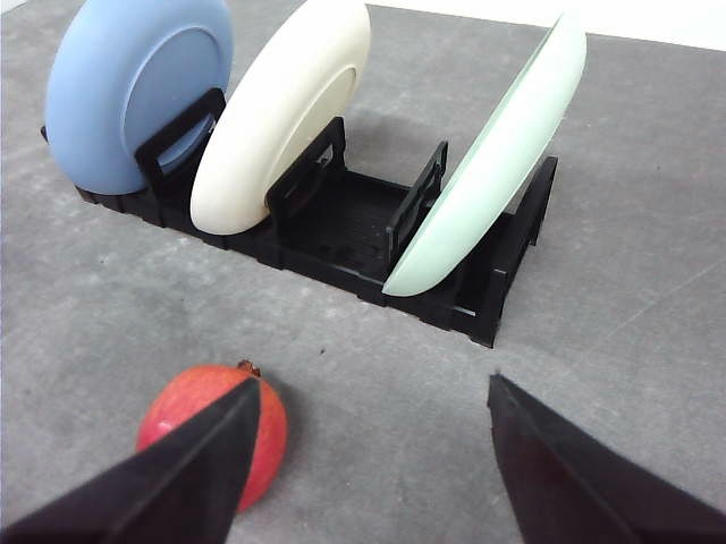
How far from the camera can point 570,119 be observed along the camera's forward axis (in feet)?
1.703

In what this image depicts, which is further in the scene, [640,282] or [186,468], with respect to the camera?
[640,282]

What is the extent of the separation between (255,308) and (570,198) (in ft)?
0.919

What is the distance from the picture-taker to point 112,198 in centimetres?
46.0

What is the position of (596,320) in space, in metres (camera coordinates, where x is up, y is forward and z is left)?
(-0.035, 0.363, -0.157)

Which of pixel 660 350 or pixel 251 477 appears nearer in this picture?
pixel 251 477

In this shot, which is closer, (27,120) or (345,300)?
(345,300)

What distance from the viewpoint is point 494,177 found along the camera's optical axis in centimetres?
24.3

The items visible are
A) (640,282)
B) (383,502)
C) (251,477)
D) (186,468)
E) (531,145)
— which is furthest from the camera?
(640,282)

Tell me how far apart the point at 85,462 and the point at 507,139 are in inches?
12.26

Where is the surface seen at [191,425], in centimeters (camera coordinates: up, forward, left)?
(-3.0, 9.8, 3.5)

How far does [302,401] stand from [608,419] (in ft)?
0.629

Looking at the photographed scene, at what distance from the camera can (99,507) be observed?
0.236 feet

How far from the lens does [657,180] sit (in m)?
0.452

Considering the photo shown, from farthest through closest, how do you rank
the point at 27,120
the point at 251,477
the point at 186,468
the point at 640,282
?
the point at 27,120 → the point at 640,282 → the point at 251,477 → the point at 186,468

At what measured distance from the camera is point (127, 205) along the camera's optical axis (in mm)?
459

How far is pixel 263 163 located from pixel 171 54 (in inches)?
5.05

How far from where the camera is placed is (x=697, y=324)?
355 millimetres

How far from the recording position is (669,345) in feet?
1.135

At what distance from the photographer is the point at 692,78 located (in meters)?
0.551

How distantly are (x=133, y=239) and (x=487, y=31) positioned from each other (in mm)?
491

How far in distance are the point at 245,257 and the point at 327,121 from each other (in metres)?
0.129

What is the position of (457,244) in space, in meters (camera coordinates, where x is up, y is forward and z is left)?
(0.013, 0.262, -0.043)
